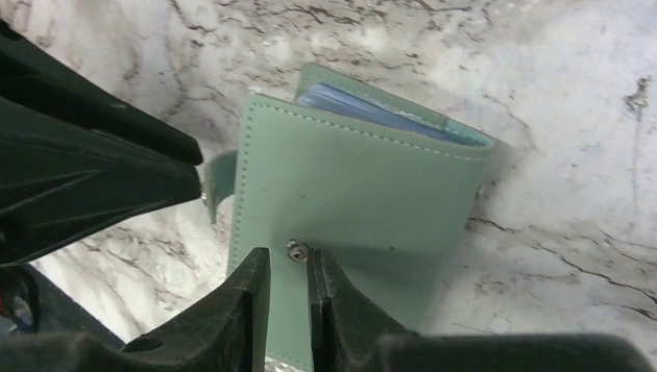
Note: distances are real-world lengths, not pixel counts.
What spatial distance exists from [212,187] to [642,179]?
143mm

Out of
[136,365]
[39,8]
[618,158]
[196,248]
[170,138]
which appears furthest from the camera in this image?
[39,8]

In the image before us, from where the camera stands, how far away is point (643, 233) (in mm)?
128

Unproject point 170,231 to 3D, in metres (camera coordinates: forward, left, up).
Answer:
(0.252, 0.090, -0.026)

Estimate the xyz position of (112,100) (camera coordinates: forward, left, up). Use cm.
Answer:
(16.7, 8.1, 3.2)

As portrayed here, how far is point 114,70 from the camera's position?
0.24m

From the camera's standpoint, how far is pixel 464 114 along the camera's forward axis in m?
0.15

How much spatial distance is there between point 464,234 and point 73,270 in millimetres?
308

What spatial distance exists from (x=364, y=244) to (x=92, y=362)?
0.12 meters

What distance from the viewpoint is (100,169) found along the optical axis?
0.15 meters

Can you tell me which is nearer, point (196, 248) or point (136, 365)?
point (136, 365)

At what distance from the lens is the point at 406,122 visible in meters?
0.15

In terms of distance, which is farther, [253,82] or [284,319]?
[253,82]

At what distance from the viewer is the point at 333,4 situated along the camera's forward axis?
0.16 m

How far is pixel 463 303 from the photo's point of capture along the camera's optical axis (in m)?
0.16

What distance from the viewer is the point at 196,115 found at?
214 millimetres

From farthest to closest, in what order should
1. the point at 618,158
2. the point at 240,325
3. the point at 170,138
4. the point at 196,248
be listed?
1. the point at 196,248
2. the point at 170,138
3. the point at 618,158
4. the point at 240,325

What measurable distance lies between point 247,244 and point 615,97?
121mm

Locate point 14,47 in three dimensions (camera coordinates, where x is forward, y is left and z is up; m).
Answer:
(0.151, 0.108, 0.048)

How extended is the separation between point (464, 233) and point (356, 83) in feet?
0.21

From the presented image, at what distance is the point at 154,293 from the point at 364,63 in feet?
0.67

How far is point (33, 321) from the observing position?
404 mm
